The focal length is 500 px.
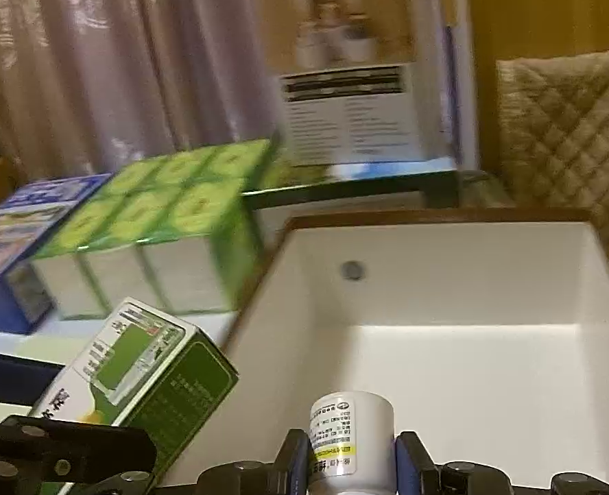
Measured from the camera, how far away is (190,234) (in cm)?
49.3

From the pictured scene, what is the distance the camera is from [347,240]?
1.380 feet

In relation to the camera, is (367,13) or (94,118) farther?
(94,118)

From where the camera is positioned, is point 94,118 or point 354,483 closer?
point 354,483

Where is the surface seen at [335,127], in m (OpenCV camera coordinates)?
(0.026, -0.110, 0.461)

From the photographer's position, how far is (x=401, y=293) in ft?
1.423

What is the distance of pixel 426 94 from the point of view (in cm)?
42.9

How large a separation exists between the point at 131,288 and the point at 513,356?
1.293 feet

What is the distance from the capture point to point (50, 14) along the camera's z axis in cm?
149.3

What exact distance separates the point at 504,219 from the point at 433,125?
4.80 inches

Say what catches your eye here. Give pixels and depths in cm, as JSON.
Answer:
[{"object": "blue box", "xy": [4, 251], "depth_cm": 59.3}, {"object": "small white pill bottle", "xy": [352, 467], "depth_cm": 11.0}, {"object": "medicine box", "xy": [141, 389], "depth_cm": 15.9}]

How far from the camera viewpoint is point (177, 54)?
1.460 metres

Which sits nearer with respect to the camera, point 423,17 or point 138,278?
point 423,17

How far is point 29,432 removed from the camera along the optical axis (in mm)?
107

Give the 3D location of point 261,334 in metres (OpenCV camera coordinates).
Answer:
(-0.030, 0.060, 0.353)

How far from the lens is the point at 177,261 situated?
507 mm

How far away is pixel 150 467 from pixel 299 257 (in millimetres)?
300

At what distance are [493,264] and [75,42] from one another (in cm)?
165.6
